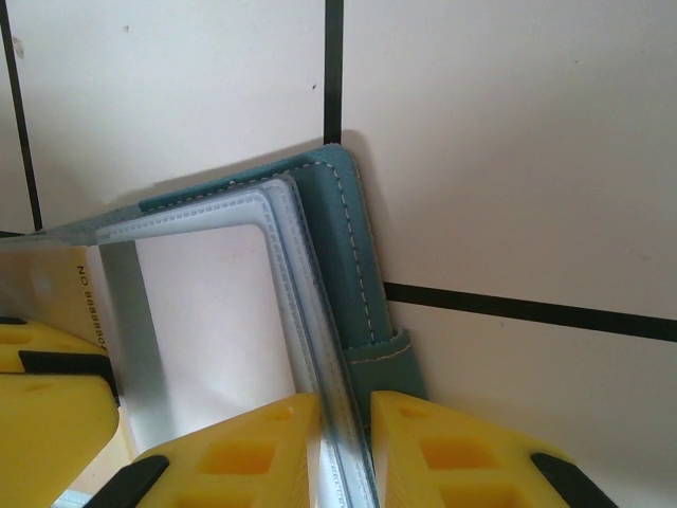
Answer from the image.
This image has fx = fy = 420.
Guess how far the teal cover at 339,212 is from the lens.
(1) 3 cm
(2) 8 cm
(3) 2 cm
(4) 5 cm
(2)
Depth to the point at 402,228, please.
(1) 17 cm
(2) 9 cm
(2)
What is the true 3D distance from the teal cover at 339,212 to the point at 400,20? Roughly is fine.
4 cm
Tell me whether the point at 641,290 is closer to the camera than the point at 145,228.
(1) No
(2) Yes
(2)
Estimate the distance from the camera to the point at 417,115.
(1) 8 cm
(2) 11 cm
(1)
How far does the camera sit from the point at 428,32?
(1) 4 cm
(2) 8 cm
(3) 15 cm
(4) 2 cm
(2)
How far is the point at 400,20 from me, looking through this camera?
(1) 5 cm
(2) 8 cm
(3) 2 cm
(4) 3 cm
(2)
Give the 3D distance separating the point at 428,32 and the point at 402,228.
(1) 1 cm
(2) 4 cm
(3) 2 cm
(2)
